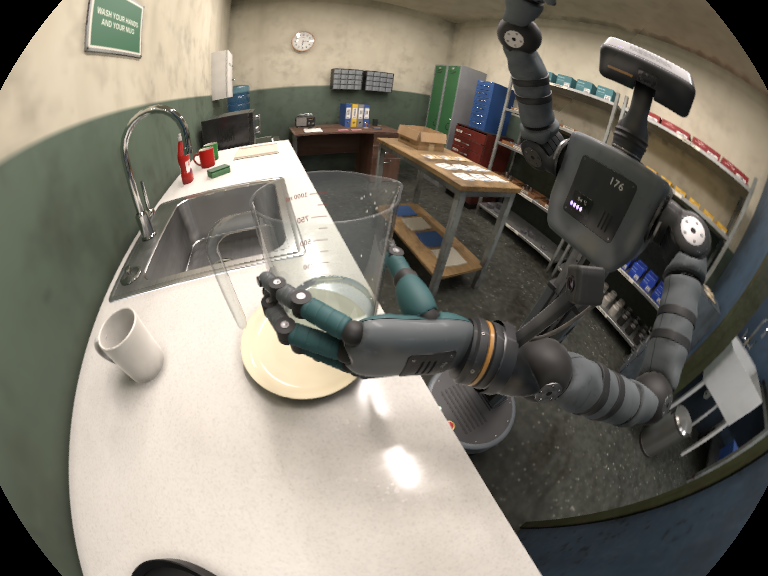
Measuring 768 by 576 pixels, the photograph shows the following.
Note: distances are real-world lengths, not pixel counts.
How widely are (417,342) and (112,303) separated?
64.9 centimetres

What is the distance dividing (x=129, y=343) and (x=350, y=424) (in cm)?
31.9

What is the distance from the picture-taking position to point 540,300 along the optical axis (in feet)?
2.283

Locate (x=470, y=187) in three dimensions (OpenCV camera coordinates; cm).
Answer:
(43.5, -50.6, 119.5)

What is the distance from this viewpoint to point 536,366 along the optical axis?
18.7cm

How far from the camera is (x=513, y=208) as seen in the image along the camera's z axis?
2.883 metres

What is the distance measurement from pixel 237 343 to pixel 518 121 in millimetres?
3421

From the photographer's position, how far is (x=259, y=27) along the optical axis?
68.20 inches

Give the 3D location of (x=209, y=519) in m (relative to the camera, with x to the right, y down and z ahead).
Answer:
(-0.200, 0.266, 0.164)

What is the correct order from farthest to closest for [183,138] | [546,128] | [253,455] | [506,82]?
[506,82] → [183,138] → [546,128] → [253,455]

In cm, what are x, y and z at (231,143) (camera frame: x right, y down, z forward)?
(-101.1, -95.7, 133.3)

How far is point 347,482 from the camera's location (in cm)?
23.7

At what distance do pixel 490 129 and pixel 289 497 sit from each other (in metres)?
3.346

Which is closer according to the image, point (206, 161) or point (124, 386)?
point (124, 386)

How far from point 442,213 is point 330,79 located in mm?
2354

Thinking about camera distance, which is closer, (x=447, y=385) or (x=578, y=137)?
(x=578, y=137)

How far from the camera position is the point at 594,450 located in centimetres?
97.6

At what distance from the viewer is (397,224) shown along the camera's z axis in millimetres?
2073

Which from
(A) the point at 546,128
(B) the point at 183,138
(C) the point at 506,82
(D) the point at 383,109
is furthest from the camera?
(D) the point at 383,109

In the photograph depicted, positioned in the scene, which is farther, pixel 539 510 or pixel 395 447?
pixel 539 510

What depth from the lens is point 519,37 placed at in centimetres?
23.9

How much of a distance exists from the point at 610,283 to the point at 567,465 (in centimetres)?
186.0

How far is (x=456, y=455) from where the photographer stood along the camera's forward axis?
0.887ft
